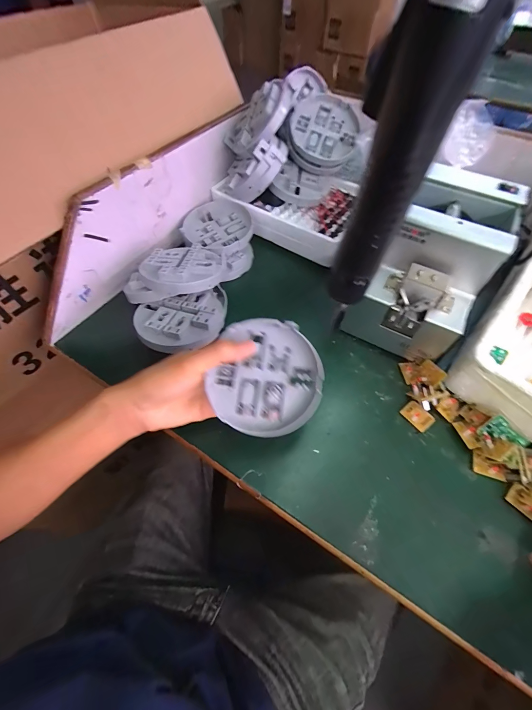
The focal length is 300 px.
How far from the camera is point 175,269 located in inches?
14.03

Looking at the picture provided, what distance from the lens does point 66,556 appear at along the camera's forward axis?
83.9 centimetres

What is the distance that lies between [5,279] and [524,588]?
2.056 feet

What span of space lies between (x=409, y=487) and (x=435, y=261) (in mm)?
245

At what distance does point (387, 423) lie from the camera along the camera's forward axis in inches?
13.43

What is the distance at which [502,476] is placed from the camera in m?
0.303

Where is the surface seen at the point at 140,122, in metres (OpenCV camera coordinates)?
(-0.194, -0.357, 0.467)

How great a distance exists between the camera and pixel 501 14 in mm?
119

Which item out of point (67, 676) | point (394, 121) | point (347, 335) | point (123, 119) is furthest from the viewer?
point (123, 119)

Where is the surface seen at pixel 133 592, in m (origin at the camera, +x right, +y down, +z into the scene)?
(-0.176, 0.314, 0.401)

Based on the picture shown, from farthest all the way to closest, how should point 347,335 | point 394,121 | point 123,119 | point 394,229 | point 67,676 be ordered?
point 123,119 > point 347,335 > point 67,676 > point 394,229 > point 394,121

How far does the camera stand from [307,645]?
0.399m

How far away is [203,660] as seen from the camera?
33.9 cm

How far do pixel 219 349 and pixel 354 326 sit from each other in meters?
0.202

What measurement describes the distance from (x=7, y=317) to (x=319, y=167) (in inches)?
19.34

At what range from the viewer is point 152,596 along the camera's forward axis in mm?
401

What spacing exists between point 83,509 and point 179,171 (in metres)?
0.869

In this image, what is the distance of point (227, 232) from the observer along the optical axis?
18.19 inches

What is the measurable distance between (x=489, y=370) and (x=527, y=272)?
142 mm

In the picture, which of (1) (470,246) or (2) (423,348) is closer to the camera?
(1) (470,246)

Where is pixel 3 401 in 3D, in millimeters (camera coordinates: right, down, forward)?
(-384, 67, 443)

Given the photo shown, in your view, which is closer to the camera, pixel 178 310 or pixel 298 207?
pixel 178 310

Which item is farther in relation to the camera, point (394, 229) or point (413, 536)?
point (413, 536)
